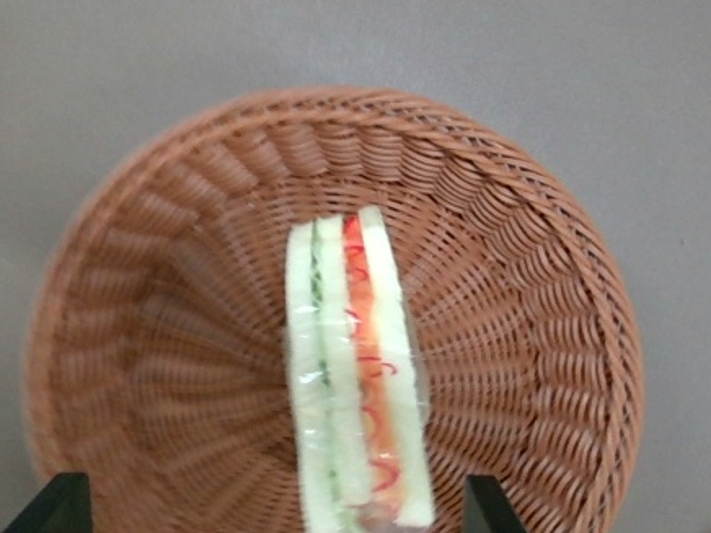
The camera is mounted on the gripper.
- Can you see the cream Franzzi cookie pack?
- No.
- Please determine whether the spot at pixel <543, 224> is closer to the camera than the spot at pixel <264, 460>.
- Yes.
- Relative to the camera, is the sandwich nearer than the spot at pixel <555, 444>?
- Yes.
- Tell me the distance from the camera to the basket at <145, 356>. (in centimetres) Roughly is fine. Tell me briefly.
- Maybe 34 cm.
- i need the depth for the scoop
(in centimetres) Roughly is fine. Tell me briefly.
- I don't see the scoop anywhere in the frame.
